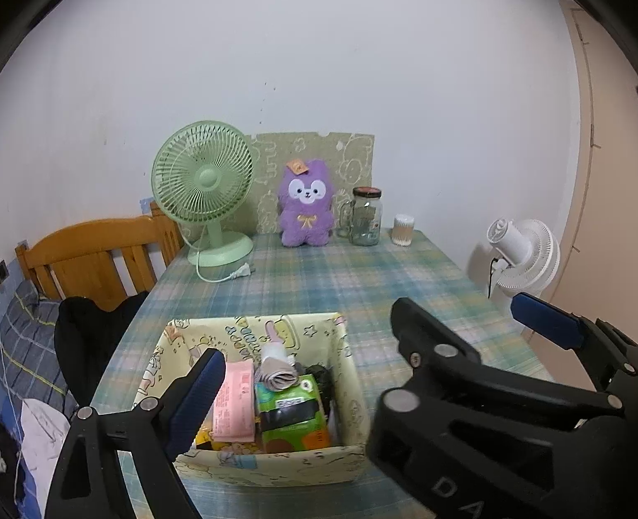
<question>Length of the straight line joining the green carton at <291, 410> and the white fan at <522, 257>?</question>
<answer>82.6 centimeters.</answer>
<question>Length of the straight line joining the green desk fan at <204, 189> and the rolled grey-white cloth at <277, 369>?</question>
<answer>37.9 centimeters.</answer>
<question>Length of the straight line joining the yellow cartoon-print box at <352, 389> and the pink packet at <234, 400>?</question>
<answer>11.1 centimeters.</answer>
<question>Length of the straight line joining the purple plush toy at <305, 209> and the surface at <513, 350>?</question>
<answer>53.1 centimeters.</answer>
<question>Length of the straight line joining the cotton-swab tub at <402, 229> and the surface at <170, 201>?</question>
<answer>54.8 centimeters.</answer>
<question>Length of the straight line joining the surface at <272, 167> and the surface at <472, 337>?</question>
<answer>60.3 centimeters.</answer>
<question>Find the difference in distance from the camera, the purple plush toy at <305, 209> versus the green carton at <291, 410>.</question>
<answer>42.2 centimeters.</answer>
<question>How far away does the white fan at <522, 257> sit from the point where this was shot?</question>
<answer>63.3 centimeters.</answer>
